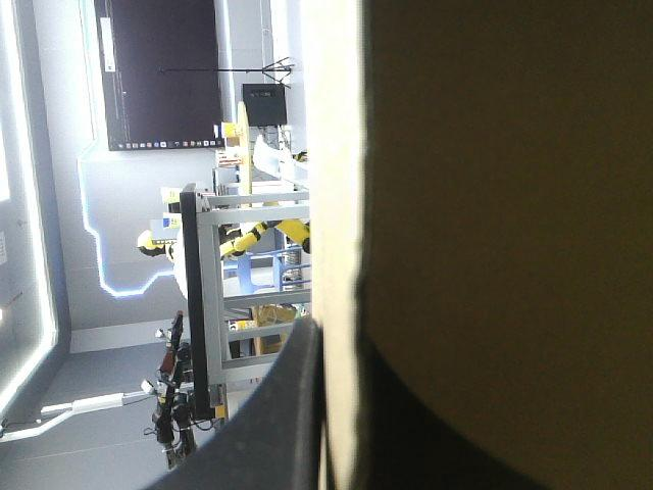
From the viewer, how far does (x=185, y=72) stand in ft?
18.215

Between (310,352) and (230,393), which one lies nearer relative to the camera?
(310,352)

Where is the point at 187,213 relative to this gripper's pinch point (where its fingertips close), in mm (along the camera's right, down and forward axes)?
(-485, -53, 1684)

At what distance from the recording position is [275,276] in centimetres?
547.8

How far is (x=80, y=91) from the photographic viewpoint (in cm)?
542.6

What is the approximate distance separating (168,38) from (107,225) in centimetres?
213.3

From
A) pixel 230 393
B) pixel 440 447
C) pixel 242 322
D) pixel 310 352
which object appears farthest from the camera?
pixel 242 322

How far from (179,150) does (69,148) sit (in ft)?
3.673

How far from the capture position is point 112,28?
533.3cm

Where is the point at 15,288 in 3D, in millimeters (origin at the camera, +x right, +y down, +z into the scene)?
(-2857, 639, 4754)

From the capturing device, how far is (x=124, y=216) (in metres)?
5.571

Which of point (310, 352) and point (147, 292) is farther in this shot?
point (147, 292)

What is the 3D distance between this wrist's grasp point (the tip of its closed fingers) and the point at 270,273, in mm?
5487

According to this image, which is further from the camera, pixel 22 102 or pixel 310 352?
pixel 22 102

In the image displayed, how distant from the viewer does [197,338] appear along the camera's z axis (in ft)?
6.158

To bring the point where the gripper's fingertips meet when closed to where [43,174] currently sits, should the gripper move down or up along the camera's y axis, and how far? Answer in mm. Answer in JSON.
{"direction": "up", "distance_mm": 509}

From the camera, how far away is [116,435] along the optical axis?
4.270m

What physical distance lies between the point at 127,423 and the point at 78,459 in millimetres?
448

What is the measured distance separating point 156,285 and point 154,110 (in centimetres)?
194.3

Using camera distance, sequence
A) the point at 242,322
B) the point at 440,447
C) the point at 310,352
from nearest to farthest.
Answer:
1. the point at 440,447
2. the point at 310,352
3. the point at 242,322

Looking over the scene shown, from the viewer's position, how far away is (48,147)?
5.408m

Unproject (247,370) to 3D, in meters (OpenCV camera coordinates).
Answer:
(-0.300, 0.601, 2.023)

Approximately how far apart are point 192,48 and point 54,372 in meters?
3.651

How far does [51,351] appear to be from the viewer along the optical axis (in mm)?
5092

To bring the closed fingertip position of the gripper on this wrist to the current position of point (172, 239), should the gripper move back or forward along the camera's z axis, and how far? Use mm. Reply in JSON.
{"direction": "forward", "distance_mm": 2630}

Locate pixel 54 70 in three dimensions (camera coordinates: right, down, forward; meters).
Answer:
(-2.814, -1.567, 5.358)

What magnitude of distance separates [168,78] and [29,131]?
58.34 inches
